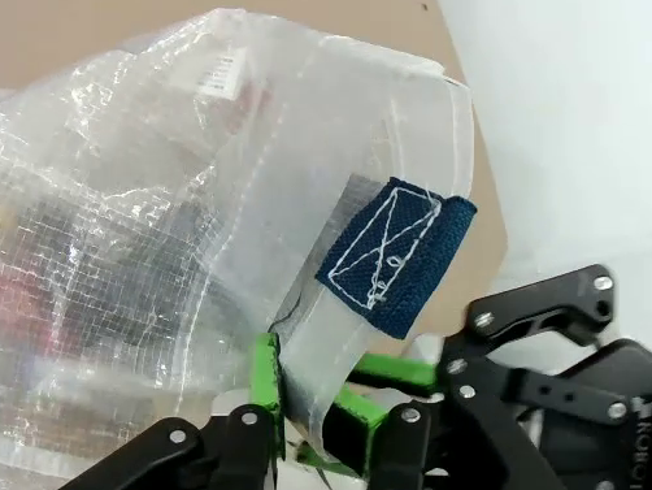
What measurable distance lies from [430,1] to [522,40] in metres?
0.57

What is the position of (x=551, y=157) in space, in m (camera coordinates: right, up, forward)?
(0.613, 0.238, 1.163)

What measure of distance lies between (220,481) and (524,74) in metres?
1.27

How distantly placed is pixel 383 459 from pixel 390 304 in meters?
0.04

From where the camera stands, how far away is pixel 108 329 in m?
0.21

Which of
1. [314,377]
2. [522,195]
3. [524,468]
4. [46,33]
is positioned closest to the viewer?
[524,468]

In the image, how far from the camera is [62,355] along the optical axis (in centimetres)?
20.7

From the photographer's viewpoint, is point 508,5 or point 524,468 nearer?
point 524,468

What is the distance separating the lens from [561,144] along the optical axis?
1.13 m

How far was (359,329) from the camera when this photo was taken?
4.90 inches

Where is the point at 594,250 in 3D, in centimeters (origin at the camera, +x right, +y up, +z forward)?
(75.6, -1.2, 117.7)

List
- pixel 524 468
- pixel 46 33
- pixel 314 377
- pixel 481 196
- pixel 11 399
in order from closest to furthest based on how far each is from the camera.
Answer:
pixel 524 468 < pixel 314 377 < pixel 11 399 < pixel 46 33 < pixel 481 196

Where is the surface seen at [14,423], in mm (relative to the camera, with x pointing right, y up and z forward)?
(-162, -92, 195)

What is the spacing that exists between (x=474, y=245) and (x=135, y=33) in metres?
0.57

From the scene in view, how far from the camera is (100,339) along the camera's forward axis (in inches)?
8.26

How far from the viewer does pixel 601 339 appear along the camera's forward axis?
14.0 centimetres

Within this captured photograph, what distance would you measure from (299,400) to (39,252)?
16.0 cm

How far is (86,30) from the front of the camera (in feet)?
0.84

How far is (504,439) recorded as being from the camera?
0.10 metres

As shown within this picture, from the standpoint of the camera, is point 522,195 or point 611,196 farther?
point 522,195

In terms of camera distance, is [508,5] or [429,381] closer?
[429,381]

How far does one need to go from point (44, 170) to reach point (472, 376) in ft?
0.71

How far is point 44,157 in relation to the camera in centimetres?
20.9
